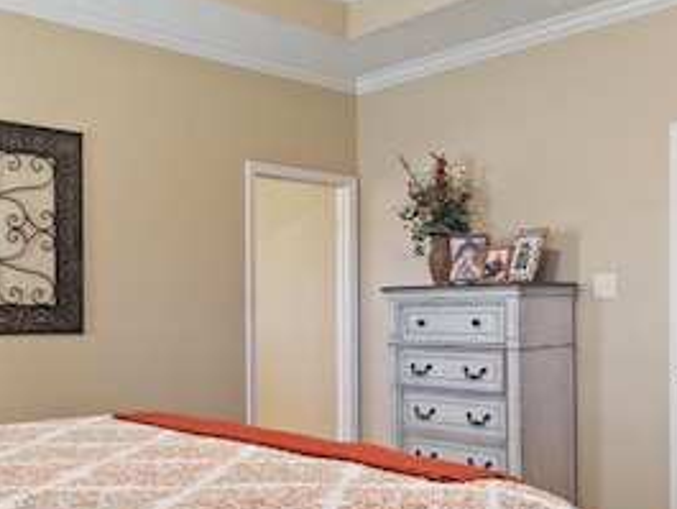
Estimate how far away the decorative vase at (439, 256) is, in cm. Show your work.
Edges: (439, 233), (439, 285)
Actual span ≈ 27.3 cm
Apparent span = 285 − 233 = 52 px
Focal length ≈ 840 px
Depth = focal length × actual span ÷ apparent span = 840 × 27.3 ÷ 52 = 441.0 cm
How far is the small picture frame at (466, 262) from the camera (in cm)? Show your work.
Edges: (468, 234), (468, 284)
Actual span ≈ 25.7 cm
Apparent span = 284 − 234 = 50 px
Depth = focal length × actual span ÷ apparent span = 840 × 25.7 ÷ 50 = 431.8 cm
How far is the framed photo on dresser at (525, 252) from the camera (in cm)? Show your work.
Edges: (533, 228), (520, 283)
Actual span ≈ 27.6 cm
Apparent span = √((533 − 520)² + (283 − 228)²) = 57 px
Depth = focal length × actual span ÷ apparent span = 840 × 27.6 ÷ 57 = 406.7 cm
